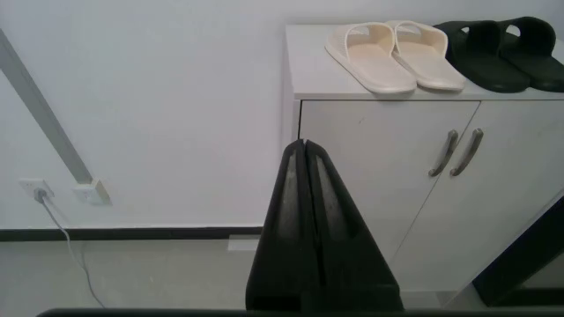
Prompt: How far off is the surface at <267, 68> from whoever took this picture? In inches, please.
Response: 26.6 in

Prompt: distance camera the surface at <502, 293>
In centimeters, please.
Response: 89.2 cm

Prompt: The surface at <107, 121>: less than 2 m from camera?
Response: yes

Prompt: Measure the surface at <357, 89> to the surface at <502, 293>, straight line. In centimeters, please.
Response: 94.0 cm

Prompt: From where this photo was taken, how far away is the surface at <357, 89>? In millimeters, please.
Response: 398 mm

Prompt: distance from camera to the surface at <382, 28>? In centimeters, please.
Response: 45.1 cm

